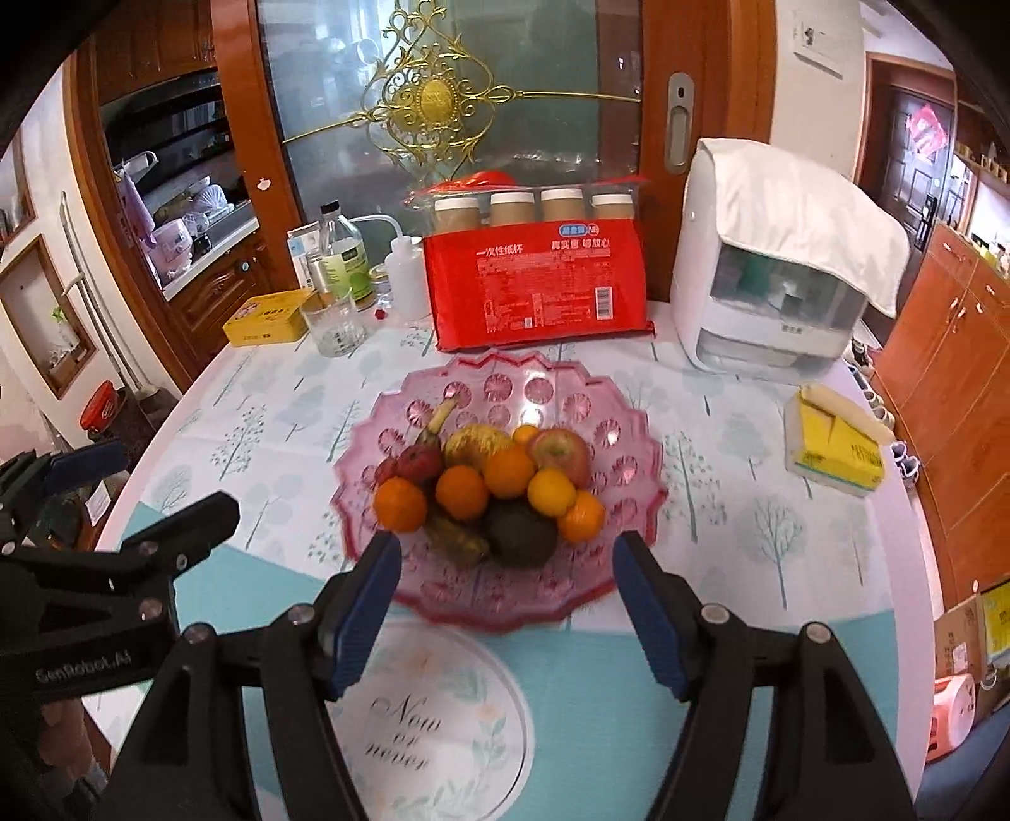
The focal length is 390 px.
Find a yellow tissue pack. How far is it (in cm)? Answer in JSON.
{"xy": [825, 448], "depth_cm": 31.1}
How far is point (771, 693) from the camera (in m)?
0.215
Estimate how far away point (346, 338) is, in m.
0.521
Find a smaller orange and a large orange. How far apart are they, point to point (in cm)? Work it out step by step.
Smaller orange: at (461, 491), depth: about 29.3 cm
Large orange: at (401, 506), depth: about 28.7 cm
Difference across the image: about 4.8 cm
Depth difference = 29.3 - 28.7 = 0.6 cm
Distance = sqrt(difference across the image^2 + depth difference^2) = sqrt(4.8^2 + 0.6^2) = 4.8 cm
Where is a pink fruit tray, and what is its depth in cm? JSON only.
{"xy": [506, 391], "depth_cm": 40.0}
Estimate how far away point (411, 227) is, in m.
0.595
